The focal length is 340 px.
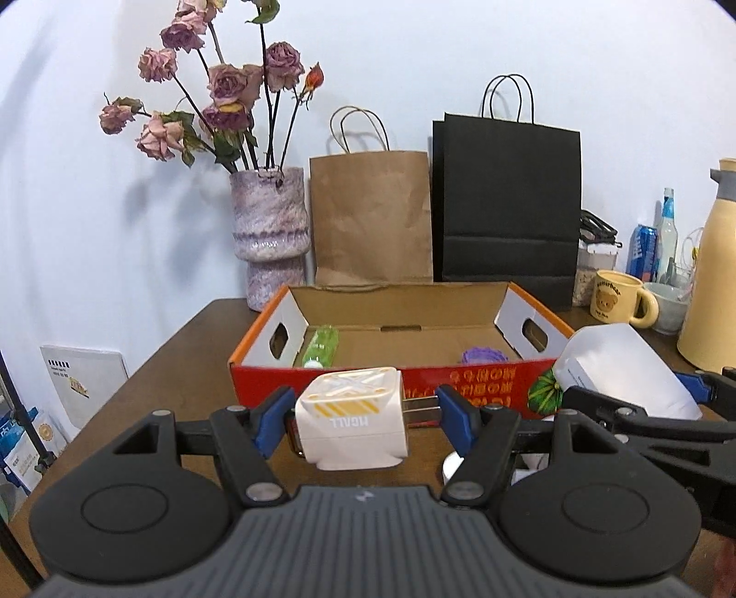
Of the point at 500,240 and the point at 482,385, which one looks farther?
the point at 500,240

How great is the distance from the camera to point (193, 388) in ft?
1.16

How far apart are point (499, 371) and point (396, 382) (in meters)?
0.17

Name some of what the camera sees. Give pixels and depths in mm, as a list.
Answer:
- brown paper bag (370, 216): 560 mm
- black paper bag (506, 207): 506 mm

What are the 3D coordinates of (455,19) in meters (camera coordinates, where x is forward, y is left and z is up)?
(0.476, -0.173, 0.557)

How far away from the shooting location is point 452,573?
0.126 feet

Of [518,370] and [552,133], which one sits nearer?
[518,370]

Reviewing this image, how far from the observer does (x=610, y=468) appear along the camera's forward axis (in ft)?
0.18

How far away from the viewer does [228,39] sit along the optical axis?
1.607 ft

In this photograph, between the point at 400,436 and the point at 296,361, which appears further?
the point at 296,361

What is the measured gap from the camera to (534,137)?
46.6 centimetres

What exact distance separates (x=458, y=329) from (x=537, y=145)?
1.092 feet

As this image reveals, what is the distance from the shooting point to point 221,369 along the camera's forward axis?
1.298ft

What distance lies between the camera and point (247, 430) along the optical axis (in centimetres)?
10.2

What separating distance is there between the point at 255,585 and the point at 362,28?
0.72 m

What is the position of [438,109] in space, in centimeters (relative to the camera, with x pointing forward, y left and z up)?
(54.9, -13.2, 36.3)

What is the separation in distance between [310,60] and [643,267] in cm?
82.6

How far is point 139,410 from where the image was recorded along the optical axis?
0.31 m
